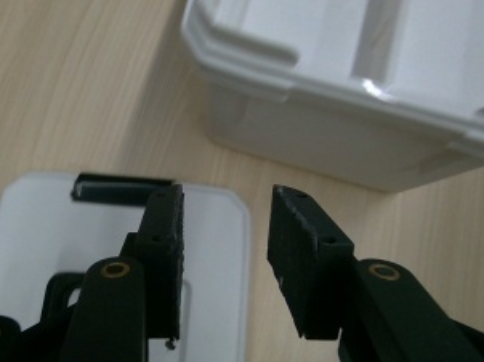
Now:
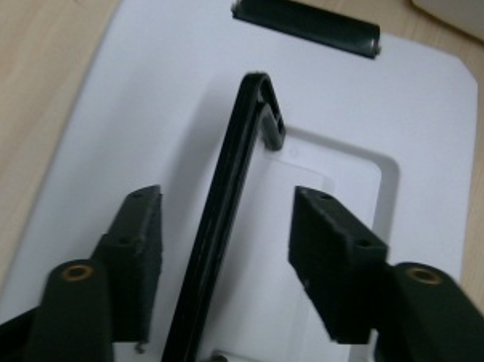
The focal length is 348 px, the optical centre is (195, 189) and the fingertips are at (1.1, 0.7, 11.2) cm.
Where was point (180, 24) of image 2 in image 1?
[39, 215]
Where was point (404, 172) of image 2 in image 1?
[194, 288]
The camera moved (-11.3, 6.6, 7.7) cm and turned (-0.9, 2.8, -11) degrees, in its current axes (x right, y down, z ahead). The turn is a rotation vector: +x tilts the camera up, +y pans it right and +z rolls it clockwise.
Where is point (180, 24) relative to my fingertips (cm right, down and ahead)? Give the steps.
Match in image 1: (39, 215)
Lens distortion: small
Without the rotation = (39, 215) rotated by (0.9, -2.8, 11) degrees = (17, 178)
Disparity in x = 17 - 180 = -163 px
Pixels from centre = 17 - 195 = -178 px
Depth = (focal length * move right - pixels from centre * move ahead) / disparity = (348 * (-11.3) - (-178) * 7.7) / (-163) = (-3932.4 - (-1370.6)) / (-163) = -2561.8 / (-163) = 15.7 cm
Right of the camera = (x - centre x) * depth / focal length = (180 - 195) * 15.7 / 348 = -0.7 cm
Down from the camera = (y - centre y) * depth / focal length = (24 - 189) * 15.7 / 348 = -7.4 cm
From the fingertips = (right, down, depth) - fingertips = (-0.7, -7.4, 15.7) - (1.1, 0.7, 11.2) = (-1.8, -8.1, 4.5) cm
If I closed now, would that point be between the fingertips? no
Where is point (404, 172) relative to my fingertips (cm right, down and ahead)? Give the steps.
Match in image 1: (194, 288)
Lens distortion: small
Without the rotation = (194, 288) rotated by (0.9, -2.8, 11) degrees = (159, 279)
Disparity in x = 159 - 404 = -245 px
Pixels from centre = 159 - 195 = -36 px
Depth = (focal length * move right - pixels from centre * move ahead) / disparity = (348 * (-11.3) - (-36) * 7.7) / (-245) = (-3932.4 - (-277.2)) / (-245) = -3655.2 / (-245) = 14.9 cm
Right of the camera = (x - centre x) * depth / focal length = (404 - 195) * 14.9 / 348 = 8.9 cm
Down from the camera = (y - centre y) * depth / focal length = (172 - 189) * 14.9 / 348 = -0.7 cm
From the fingertips = (right, down, depth) - fingertips = (8.9, -0.7, 14.9) - (1.1, 0.7, 11.2) = (7.8, -1.4, 3.7) cm
If I closed now, would that point be between the fingertips? no
